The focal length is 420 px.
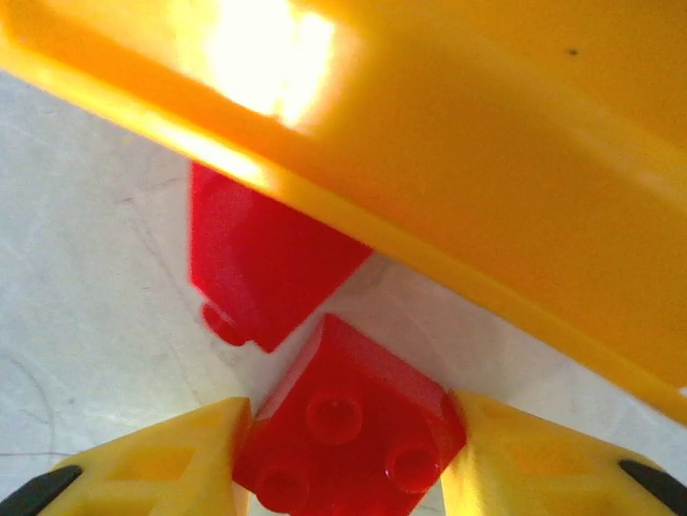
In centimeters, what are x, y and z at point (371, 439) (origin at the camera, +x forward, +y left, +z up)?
(7.4, -0.6, -3.1)

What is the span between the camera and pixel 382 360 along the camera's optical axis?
0.084 meters

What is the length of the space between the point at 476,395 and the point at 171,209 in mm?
75

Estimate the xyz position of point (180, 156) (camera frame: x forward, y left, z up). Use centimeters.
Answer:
(8.8, 3.3, 2.2)

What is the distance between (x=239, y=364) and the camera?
0.308ft

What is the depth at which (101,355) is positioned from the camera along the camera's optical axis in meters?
0.095

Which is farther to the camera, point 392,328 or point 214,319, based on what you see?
point 392,328

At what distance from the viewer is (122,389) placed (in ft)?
0.314

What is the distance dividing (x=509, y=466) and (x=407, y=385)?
22 millimetres

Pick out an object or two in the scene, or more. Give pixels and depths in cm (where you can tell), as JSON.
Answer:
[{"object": "red sloped brick", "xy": [263, 258], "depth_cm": 5.9}, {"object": "yellow-orange bin", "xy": [483, 161]}]

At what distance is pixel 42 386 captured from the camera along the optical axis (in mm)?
96

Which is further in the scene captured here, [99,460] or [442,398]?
[442,398]

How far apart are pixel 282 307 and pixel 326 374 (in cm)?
2.0

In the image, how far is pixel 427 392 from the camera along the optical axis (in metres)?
0.084

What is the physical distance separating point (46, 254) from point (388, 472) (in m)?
0.084

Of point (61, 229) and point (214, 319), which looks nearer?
point (214, 319)

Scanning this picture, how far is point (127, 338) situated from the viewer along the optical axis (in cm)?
9.4

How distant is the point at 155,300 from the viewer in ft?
0.303
